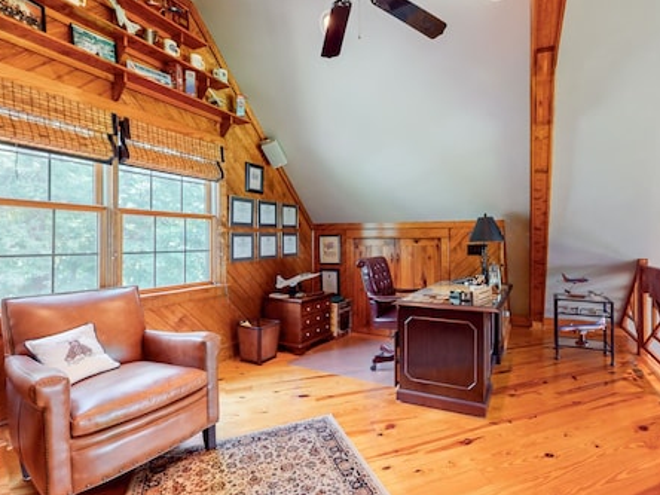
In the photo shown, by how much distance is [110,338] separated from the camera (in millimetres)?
2505

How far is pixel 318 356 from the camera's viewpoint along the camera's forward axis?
12.9 ft

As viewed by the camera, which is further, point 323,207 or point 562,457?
point 323,207

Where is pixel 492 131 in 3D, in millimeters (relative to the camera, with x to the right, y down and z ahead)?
(1505, -1062, 3109)

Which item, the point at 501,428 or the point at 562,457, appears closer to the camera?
the point at 562,457

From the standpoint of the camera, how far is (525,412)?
243 cm

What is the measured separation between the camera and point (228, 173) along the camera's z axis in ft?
13.0

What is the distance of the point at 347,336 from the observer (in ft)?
15.4

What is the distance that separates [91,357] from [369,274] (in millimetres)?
2074

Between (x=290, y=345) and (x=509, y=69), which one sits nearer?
(x=509, y=69)

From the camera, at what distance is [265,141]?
4.33 meters

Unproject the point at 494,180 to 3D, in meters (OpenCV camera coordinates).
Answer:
(1.74, -0.70, 3.57)

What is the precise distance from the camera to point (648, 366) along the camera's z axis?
121 inches

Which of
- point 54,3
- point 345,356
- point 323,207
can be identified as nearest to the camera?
point 54,3

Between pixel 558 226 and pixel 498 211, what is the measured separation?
649 millimetres

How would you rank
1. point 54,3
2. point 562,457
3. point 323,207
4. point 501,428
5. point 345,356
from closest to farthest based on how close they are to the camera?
1. point 562,457
2. point 501,428
3. point 54,3
4. point 345,356
5. point 323,207

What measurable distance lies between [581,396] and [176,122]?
4.14 meters

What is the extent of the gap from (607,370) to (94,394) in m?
3.88

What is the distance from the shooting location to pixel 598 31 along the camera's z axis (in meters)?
2.14

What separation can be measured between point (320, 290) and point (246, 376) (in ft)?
6.64

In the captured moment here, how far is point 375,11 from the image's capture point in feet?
8.77

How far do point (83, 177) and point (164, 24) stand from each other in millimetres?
1452

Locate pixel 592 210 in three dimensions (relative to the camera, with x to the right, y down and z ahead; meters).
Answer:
(2.68, -0.38, 3.32)
